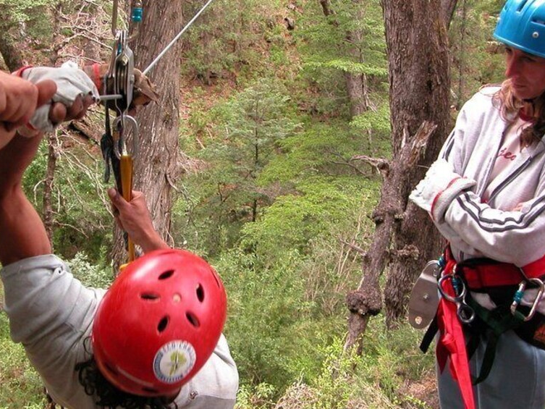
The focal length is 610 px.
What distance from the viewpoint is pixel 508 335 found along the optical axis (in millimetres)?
2170

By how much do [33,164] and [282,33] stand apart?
15.1 meters

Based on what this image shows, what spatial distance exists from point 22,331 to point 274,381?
5.76m

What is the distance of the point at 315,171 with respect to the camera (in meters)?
13.7

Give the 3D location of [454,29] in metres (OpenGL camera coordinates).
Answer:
(5.50, 5.30, -18.45)

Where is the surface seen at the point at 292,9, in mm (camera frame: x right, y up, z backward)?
(841, 8094, -25336)

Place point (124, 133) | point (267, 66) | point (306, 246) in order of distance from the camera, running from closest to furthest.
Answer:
1. point (124, 133)
2. point (306, 246)
3. point (267, 66)

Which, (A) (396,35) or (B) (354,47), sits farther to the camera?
(B) (354,47)

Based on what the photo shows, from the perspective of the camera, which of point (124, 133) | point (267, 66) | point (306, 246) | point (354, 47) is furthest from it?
point (267, 66)

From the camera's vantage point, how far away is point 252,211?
15718mm

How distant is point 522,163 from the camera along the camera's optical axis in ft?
7.01

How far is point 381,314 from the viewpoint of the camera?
8.18 metres

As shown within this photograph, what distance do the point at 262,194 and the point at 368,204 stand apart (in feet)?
13.0

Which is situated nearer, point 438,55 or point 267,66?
point 438,55

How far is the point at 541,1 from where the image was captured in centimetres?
210

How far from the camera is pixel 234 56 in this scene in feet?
74.8

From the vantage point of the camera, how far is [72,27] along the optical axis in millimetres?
8532

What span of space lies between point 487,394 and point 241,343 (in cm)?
544

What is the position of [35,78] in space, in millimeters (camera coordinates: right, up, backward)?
(-605, 321, -1567)

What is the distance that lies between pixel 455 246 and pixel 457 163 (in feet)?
1.05

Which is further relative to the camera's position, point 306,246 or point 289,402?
point 306,246

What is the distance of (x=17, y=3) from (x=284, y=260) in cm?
661

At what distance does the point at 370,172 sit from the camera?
46.6 feet
